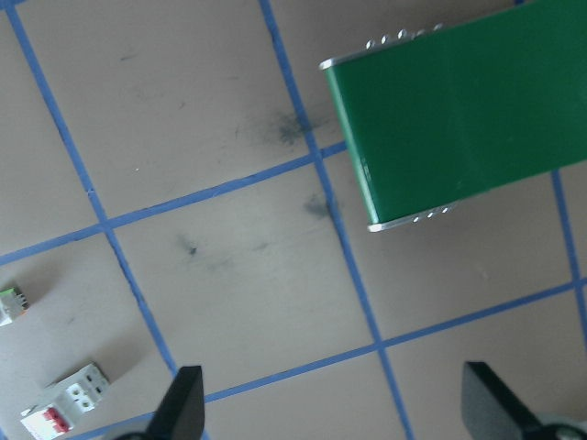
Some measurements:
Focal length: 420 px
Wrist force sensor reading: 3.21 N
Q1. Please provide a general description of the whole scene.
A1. The photo shows a pale surface marked with a grid of blue lines and a few dark smudges. A large green rectangular object with metallic-looking edges lies at the upper right, while a small pale device with a red part and another small pale object are at the lower left. Two dark gripper fingers are visible along the bottom edge.

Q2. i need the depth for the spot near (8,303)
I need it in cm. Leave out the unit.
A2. 45.5

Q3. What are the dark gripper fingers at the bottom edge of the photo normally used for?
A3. Grasping and holding objects.

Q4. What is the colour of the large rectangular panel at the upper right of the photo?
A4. The large rectangular panel is green.

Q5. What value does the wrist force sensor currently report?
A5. The wrist force sensor reports 3.21 N.

